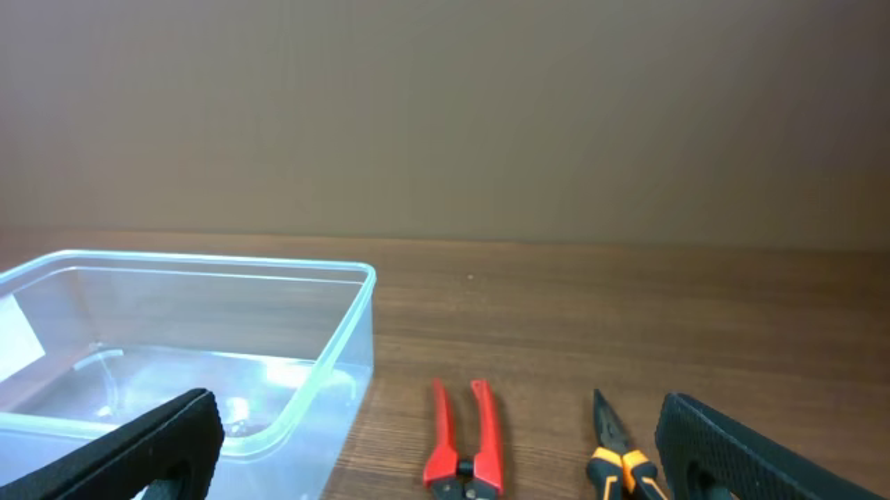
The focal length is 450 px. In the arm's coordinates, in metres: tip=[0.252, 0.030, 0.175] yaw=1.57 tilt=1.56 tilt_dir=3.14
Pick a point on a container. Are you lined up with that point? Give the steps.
Container: at (134, 327)
Spot straight below the gripper: below the picture
Gap right in the picture ≈ -0.297 m
Gap up in the picture ≈ 0.279 m
Picture right, in the arm's axes = (cos(yaw), sin(yaw)) = (cos(1.57), sin(1.57)) = (0.001, 1.000)
Picture up, in the arm's axes = (-sin(yaw), cos(yaw)) = (-1.000, 0.001)
Move = gap right × picture right + gap up × picture up = -0.297 × (0.001, 1.000) + 0.279 × (-1.000, 0.001) = (-0.279, -0.297) m
New position = tip + move = (0.252, 0.030) + (-0.279, -0.297) = (-0.027, -0.267) m
Length of the move = √((-0.279)² + (-0.297)²) = 0.407 m
Lined up (within 0.02 m)? 0.407 ≥ 0.02, so no
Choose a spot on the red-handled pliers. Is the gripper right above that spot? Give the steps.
Red-handled pliers: at (447, 467)
Spot straight below the gripper: below the picture
Gap right in the picture ≈ -0.002 m
Gap up in the picture ≈ 0.130 m
Picture right, in the arm's axes = (cos(yaw), sin(yaw)) = (cos(1.57), sin(1.57)) = (0.001, 1.000)
Picture up, in the arm's axes = (-sin(yaw), cos(yaw)) = (-1.000, 0.001)
Move = gap right × picture right + gap up × picture up = -0.002 × (0.001, 1.000) + 0.130 × (-1.000, 0.001) = (-0.130, -0.002) m
New position = tip + move = (0.252, 0.030) + (-0.130, -0.002) = (0.122, 0.028) m
Length of the move = √((-0.130)² + (-0.002)²) = 0.130 m
Lined up (within 0.02 m)? 0.130 ≥ 0.02, so no
